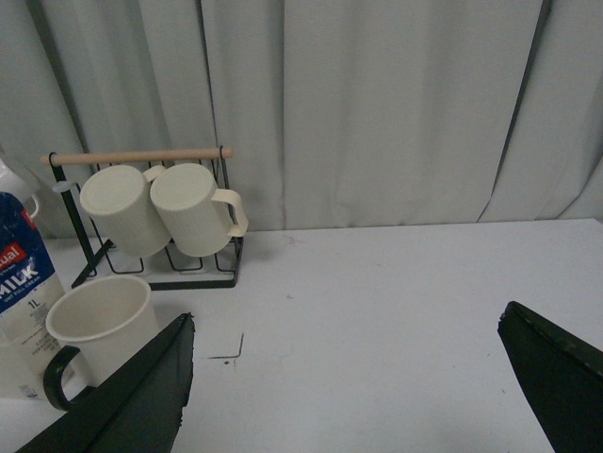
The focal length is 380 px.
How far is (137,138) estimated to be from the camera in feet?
1.739

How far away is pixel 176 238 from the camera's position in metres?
0.462

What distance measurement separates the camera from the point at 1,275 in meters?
0.307

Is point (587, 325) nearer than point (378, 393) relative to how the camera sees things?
No

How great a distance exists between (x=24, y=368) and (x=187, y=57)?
0.384m

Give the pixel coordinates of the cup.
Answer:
[101, 326]

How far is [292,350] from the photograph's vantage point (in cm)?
42.2

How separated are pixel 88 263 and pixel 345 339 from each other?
0.380 meters

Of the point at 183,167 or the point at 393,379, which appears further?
the point at 183,167

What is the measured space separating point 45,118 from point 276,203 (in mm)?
344

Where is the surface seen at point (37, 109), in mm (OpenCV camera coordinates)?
(-358, -164, 502)

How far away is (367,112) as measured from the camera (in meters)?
0.523

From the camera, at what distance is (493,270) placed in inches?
21.27

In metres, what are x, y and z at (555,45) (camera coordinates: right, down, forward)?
(0.323, -0.236, 0.473)

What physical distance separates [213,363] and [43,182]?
0.404 m

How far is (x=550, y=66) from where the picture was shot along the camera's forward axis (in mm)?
488

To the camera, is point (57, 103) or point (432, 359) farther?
point (57, 103)

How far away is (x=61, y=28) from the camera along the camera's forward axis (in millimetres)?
463
